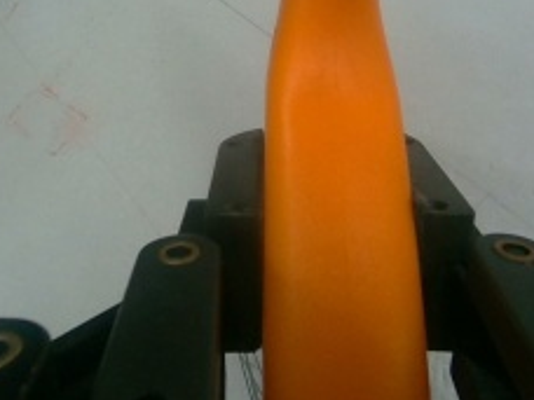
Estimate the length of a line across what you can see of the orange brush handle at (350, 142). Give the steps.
Actual size ≈ 2.2 cm
Endpoints: (267, 144), (403, 141)
Size in pixels = √((403 - 267)² + (144 - 141)²) = 136 px
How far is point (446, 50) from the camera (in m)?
0.198
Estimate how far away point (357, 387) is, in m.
0.066
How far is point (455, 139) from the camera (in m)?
0.180
